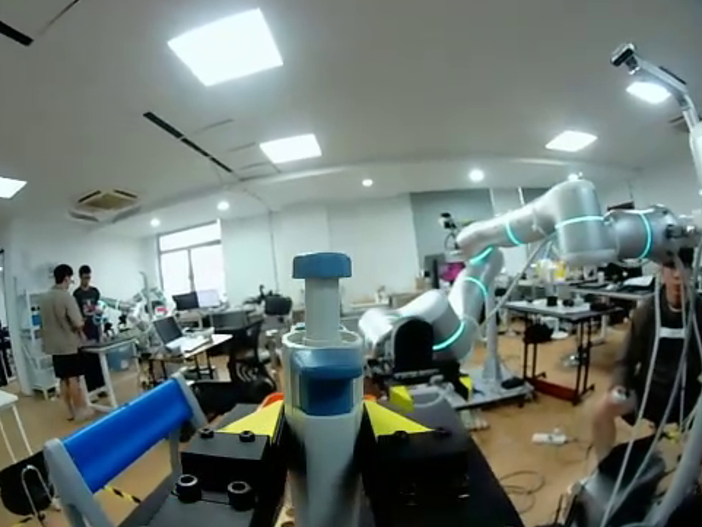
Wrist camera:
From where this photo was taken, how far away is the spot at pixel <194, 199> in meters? Around 4.06 meters.
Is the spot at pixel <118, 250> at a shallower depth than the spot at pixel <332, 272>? Nope
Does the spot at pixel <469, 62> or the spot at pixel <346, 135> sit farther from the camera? The more distant is the spot at pixel <346, 135>.
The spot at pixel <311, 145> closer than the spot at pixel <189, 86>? Nope
